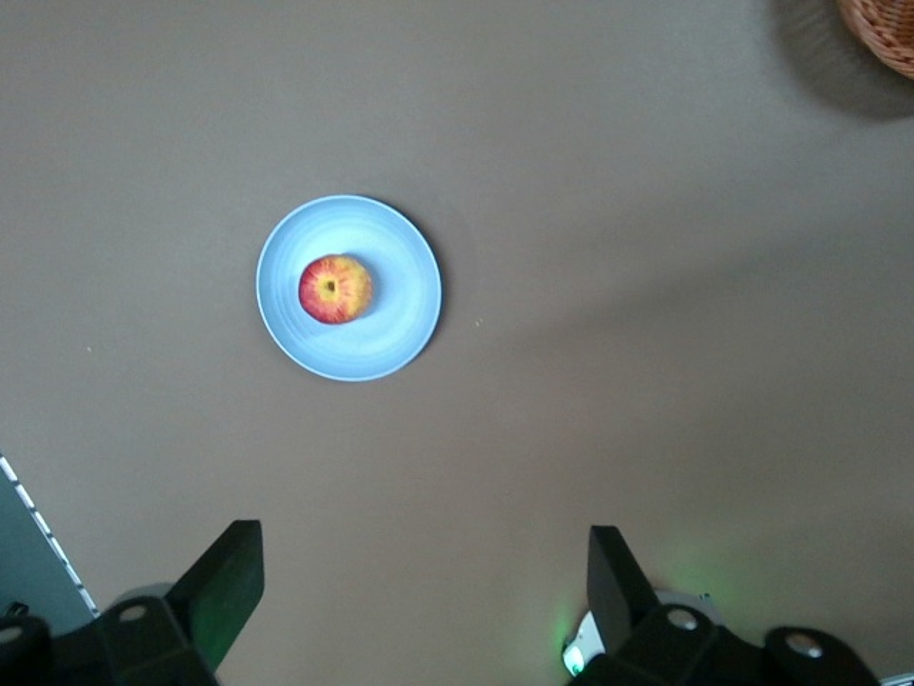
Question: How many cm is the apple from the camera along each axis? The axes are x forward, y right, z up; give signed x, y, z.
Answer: (55.7, -12.7, 6.3)

